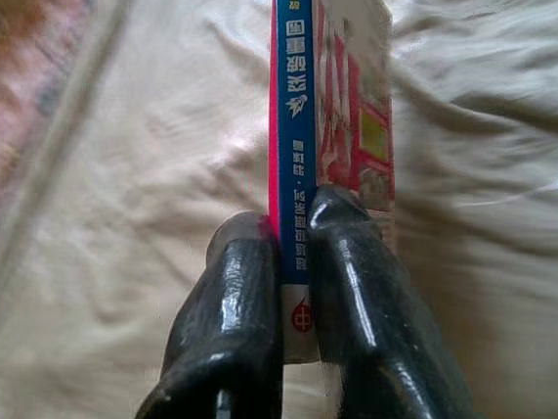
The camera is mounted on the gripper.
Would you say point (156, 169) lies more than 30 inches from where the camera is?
no
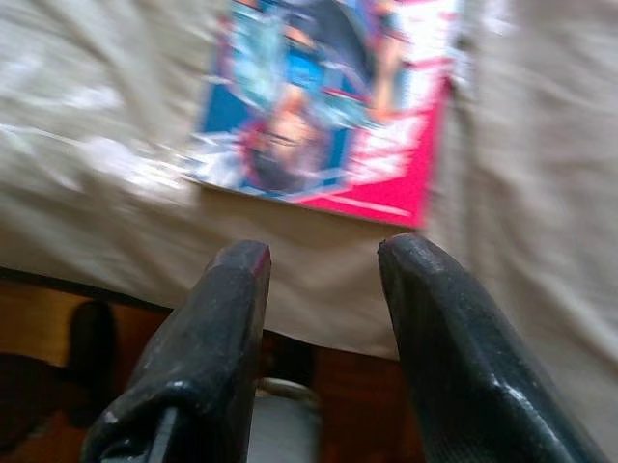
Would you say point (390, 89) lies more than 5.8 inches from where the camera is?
yes
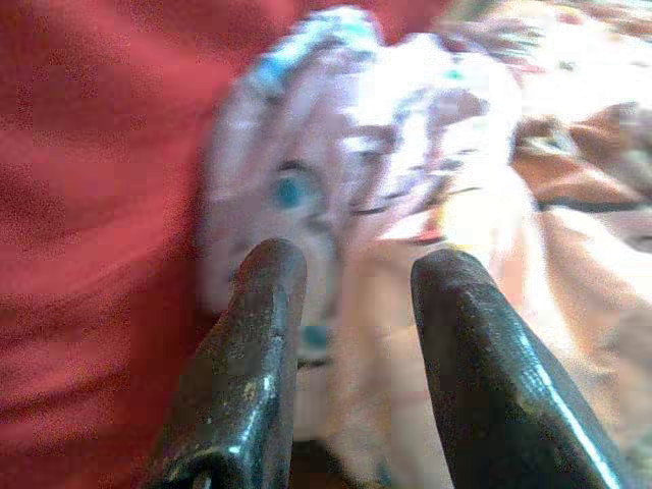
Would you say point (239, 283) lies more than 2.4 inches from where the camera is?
yes
